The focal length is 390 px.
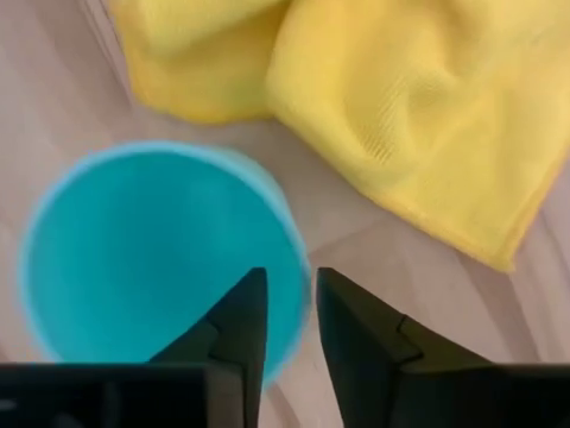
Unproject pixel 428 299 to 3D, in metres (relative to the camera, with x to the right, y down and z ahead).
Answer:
(0.072, 0.043, 0.199)

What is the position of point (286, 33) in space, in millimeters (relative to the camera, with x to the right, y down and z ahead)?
(1, -66, 141)

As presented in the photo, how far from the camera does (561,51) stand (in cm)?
16.6

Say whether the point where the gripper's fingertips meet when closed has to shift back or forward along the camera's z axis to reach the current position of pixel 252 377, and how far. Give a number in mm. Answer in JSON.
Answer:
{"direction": "back", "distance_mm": 38}

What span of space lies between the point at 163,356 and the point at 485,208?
0.540ft

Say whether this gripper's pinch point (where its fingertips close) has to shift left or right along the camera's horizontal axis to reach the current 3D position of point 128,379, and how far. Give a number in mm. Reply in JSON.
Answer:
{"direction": "left", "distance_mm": 19}

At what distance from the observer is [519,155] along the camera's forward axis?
17.9cm

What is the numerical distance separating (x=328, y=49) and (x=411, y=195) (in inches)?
2.95

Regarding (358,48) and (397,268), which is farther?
(397,268)

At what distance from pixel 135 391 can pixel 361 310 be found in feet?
0.175

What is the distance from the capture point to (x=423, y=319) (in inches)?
7.89

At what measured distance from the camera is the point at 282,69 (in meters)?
0.143

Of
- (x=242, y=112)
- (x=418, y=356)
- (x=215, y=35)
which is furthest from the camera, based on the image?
(x=242, y=112)

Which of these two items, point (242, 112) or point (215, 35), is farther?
point (242, 112)

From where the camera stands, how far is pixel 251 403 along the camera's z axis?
72mm

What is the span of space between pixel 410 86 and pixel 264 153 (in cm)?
7.3

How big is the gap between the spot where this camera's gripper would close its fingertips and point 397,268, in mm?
101

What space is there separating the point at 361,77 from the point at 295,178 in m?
0.059

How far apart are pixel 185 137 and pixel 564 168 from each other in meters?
0.182

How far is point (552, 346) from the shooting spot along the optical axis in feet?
0.669

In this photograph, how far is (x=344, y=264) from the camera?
197mm

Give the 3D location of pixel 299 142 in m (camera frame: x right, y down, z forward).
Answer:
(0.007, -0.035, 0.187)

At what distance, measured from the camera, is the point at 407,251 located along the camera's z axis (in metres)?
0.195

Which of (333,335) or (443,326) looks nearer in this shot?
(333,335)

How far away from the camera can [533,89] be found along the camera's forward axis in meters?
0.172

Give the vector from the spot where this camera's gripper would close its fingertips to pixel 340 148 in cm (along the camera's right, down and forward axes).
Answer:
(1.6, -4.4, 3.7)

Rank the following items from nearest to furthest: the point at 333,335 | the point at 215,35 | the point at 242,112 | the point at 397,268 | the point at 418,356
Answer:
1. the point at 418,356
2. the point at 333,335
3. the point at 215,35
4. the point at 242,112
5. the point at 397,268
